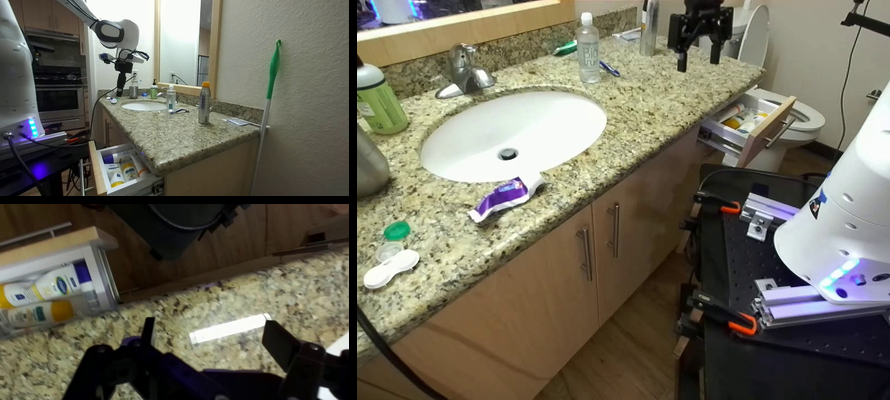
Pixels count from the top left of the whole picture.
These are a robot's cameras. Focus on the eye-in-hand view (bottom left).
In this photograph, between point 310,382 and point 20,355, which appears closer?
point 310,382

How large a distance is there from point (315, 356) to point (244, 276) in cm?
25.9

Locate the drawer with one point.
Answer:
[52, 245]

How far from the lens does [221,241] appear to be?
1.084 m

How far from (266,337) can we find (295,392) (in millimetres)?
91

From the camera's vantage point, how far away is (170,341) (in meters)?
0.365

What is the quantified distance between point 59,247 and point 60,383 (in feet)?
0.815

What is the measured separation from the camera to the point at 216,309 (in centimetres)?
35.6

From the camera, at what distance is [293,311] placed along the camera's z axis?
359mm

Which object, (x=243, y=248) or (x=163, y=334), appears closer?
(x=163, y=334)

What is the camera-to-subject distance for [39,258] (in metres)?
0.352

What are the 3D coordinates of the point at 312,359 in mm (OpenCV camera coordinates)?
(68, 28, 98)

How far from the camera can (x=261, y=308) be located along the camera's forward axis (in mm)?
357

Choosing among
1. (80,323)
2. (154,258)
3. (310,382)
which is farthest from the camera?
(154,258)

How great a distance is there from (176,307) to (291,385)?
281 millimetres

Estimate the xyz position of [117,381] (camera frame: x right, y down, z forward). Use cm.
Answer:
(-3.2, 4.4, 11.2)

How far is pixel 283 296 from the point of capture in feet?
1.161

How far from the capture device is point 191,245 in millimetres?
1078
